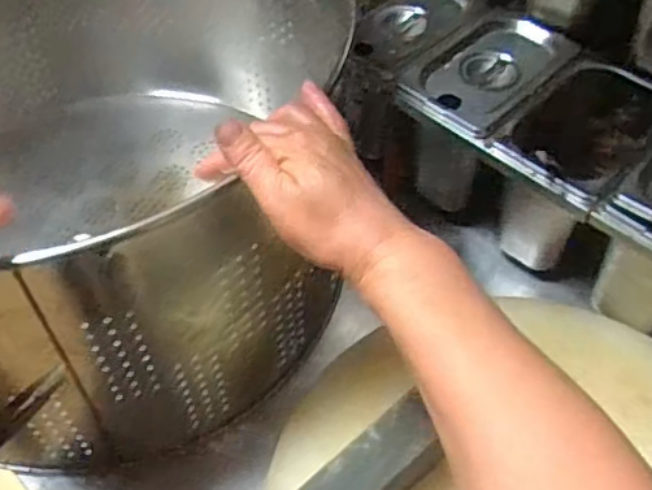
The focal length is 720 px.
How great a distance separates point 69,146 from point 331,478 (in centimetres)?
60.2

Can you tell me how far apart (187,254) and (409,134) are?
0.307 meters

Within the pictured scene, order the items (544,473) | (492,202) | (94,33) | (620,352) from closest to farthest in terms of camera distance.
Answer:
1. (544,473)
2. (620,352)
3. (492,202)
4. (94,33)

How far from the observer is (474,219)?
75.4cm

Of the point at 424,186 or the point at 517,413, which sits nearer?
the point at 517,413

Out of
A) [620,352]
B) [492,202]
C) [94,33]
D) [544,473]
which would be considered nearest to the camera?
[544,473]

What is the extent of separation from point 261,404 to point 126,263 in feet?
0.644

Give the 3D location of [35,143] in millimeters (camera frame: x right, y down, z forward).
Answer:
(-362, -126, 900)

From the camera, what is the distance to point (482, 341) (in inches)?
12.87

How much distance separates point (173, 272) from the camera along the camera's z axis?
1.758ft

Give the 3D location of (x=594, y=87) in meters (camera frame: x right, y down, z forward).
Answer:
(0.249, -0.146, 0.671)

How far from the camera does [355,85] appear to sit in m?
0.747

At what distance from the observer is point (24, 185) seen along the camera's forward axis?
0.814 meters

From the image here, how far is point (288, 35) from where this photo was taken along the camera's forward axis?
2.441ft

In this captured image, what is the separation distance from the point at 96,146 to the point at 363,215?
640 millimetres

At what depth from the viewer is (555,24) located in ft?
2.345

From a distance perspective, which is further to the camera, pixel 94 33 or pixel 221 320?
pixel 94 33

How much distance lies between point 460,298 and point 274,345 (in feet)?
0.951

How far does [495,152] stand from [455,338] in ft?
1.071

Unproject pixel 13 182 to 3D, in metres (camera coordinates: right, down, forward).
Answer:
(-0.351, -0.070, 0.811)

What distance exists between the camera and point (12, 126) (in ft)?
2.880

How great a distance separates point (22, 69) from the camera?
2.744 feet
